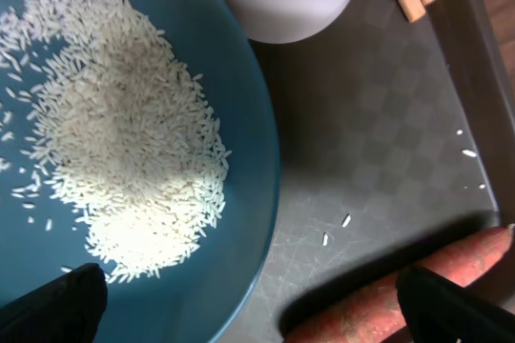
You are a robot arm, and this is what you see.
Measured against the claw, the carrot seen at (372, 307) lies right.
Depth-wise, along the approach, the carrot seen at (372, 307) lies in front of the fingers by 3 centimeters.
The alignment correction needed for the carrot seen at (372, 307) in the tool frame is 6 centimeters to the right and 5 centimeters down.
